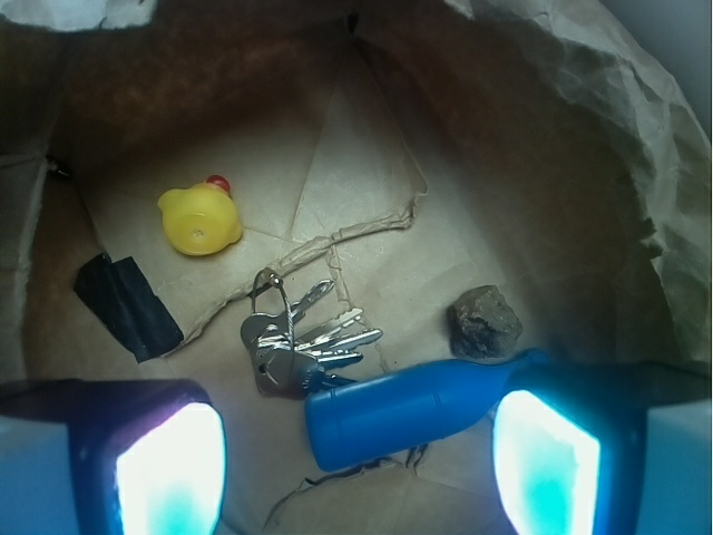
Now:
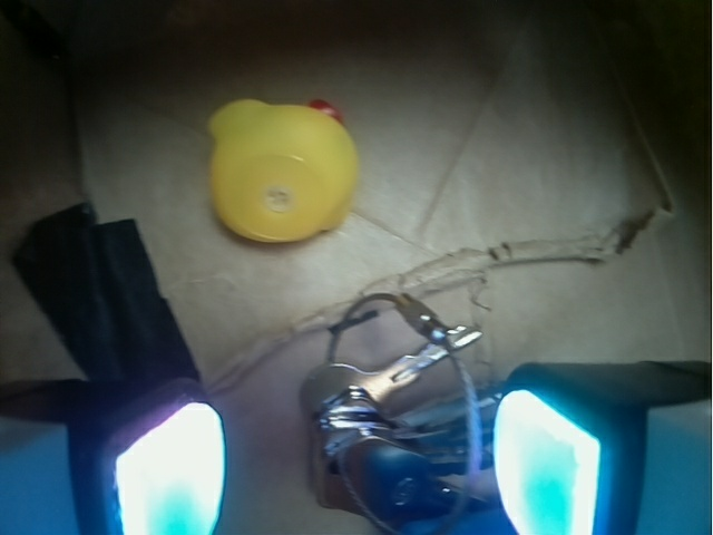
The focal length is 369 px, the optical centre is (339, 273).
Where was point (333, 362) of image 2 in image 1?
[254, 313]
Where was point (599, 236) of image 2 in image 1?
[399, 213]
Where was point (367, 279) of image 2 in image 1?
[263, 264]
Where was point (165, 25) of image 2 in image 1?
[124, 143]
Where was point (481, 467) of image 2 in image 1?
[353, 361]
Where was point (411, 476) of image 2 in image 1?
[310, 370]
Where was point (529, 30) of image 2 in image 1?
[338, 95]
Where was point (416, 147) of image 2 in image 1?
[279, 184]
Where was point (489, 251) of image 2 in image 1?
[331, 235]
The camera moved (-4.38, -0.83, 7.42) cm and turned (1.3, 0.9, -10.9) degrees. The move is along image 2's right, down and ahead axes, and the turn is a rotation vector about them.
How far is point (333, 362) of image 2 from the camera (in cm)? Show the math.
In image 1: (254, 313)
Lens distortion: small
Corrected for the turn = (254, 313) rotated by (-1.3, -0.9, 10.9) degrees = (241, 304)
Shift in x = 241 - 333 = -92 px
Pixels from centre = 241 - 339 = -98 px
Depth = (focal length · move right - pixels from centre · move ahead) / shift = (369 · (-4.38) - (-98) · 7.42) / (-92) = (-1616.22 - (-727.16)) / (-92) = -889.06 / (-92) = 9.7 cm
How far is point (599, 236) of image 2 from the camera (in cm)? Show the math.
In image 1: (399, 213)
Lens distortion: too large to triangulate
Depth ≈ 10.2 cm
